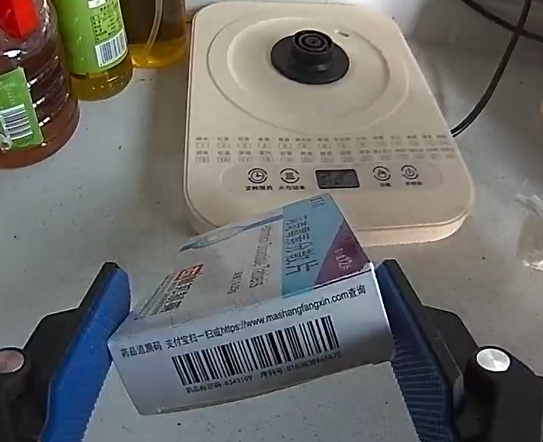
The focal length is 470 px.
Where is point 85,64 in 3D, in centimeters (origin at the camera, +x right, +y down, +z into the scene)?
(-12.5, -10.3, 28.5)

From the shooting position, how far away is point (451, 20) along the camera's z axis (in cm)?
37.5

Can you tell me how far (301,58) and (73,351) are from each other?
26.2 centimetres

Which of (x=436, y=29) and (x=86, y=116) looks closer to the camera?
(x=86, y=116)

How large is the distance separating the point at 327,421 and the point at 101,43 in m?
0.261

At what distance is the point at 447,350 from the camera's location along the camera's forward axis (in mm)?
80

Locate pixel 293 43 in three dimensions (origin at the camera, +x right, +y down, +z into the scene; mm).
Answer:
(16, -119, 300)

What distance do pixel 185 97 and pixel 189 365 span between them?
0.261 m

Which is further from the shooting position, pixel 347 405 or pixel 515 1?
pixel 515 1

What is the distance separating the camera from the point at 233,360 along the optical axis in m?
0.095

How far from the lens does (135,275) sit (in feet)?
0.792

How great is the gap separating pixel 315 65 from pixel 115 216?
16.3 cm

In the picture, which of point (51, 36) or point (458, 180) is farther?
point (458, 180)

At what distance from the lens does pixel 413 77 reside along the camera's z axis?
31.4cm

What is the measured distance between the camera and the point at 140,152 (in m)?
0.290

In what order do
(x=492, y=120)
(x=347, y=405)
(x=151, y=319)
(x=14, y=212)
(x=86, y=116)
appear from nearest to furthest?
(x=151, y=319)
(x=347, y=405)
(x=14, y=212)
(x=86, y=116)
(x=492, y=120)

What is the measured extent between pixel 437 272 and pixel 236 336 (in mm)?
194

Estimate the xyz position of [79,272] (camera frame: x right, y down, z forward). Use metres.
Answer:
(-0.103, 0.030, 0.238)

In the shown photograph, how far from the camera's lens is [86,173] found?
0.276 m

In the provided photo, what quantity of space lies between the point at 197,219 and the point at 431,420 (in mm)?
177

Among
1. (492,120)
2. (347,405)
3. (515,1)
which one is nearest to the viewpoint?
(347,405)

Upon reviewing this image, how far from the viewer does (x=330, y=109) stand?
288 mm

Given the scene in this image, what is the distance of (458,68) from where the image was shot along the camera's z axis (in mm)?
372
